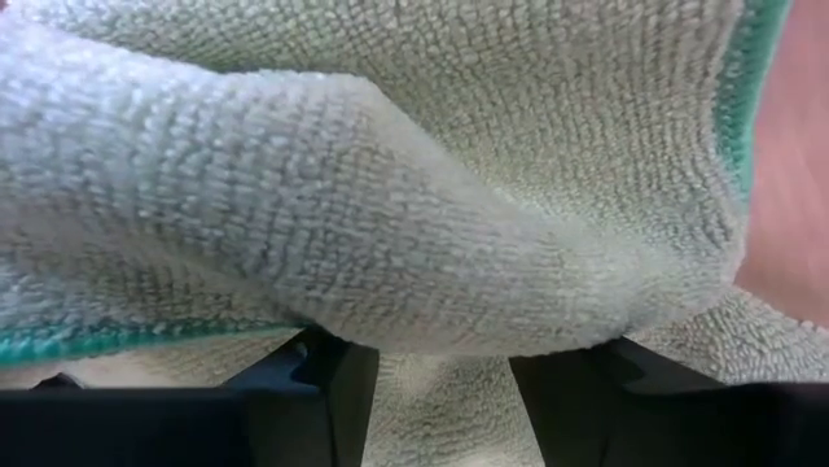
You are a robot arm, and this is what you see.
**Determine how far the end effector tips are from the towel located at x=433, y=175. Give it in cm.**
5.0

